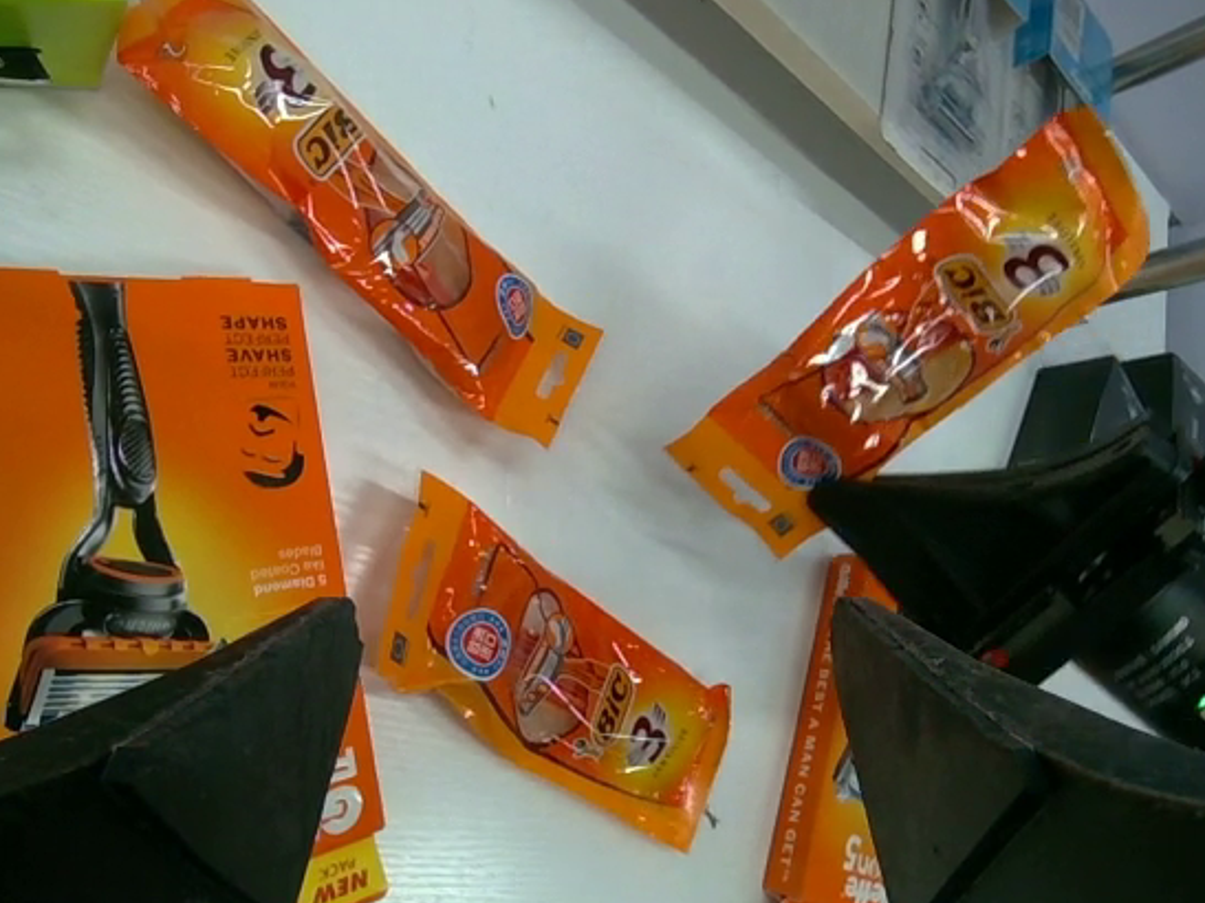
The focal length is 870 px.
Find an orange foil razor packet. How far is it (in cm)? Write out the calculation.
Pixel: (545, 675)
Edges: (496, 747), (594, 606)
Apparent span = sqrt((594 - 496)**2 + (747 - 606)**2) = 172 px
Physical span ~ 6.7 cm
Distance from the camera = focal length * physical span / apparent span = 870 * 6.7 / 172 = 33.9 cm
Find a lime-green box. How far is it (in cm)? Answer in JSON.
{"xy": [56, 23], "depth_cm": 21.6}
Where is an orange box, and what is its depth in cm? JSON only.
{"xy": [824, 882], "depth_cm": 41.0}
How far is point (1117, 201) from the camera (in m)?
0.277
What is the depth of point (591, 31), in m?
0.382
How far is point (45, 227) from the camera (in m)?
0.246
